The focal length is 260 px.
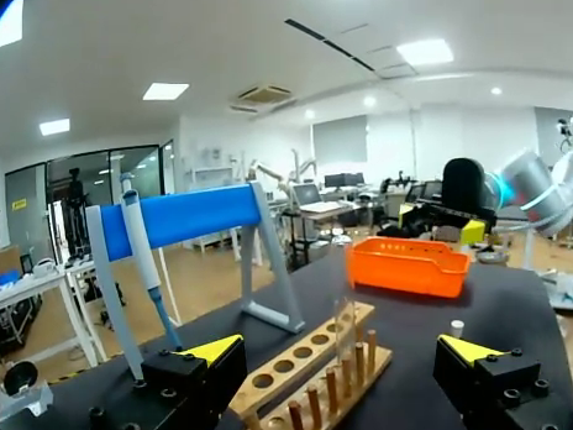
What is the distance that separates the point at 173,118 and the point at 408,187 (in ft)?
15.439

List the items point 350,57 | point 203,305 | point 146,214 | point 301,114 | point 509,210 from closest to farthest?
point 146,214
point 509,210
point 203,305
point 350,57
point 301,114

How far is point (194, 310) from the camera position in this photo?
2.233 m

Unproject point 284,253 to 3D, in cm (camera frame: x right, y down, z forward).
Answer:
(-2.6, 48.7, 328.9)

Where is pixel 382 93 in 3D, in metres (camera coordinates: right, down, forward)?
(1.541, -2.162, 3.994)

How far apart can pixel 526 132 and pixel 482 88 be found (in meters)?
1.440

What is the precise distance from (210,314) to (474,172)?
1.915 feet

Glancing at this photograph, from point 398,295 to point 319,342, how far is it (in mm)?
321

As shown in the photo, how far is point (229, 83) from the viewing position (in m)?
3.510

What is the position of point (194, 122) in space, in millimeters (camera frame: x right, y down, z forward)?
(-1835, -1786, 4672)

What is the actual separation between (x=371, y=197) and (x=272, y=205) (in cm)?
137.2

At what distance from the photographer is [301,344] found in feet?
0.894

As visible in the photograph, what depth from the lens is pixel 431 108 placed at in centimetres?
440.4

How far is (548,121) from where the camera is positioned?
2.811 meters

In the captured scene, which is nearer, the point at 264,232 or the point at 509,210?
the point at 264,232

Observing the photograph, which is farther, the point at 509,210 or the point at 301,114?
the point at 301,114

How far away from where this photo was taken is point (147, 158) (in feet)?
17.380

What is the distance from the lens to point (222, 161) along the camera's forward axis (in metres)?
5.085

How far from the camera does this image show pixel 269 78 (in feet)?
11.546

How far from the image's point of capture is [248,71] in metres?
3.175

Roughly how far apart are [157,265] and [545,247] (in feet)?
20.250

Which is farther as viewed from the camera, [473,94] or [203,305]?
[473,94]

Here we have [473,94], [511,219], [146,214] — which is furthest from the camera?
[473,94]
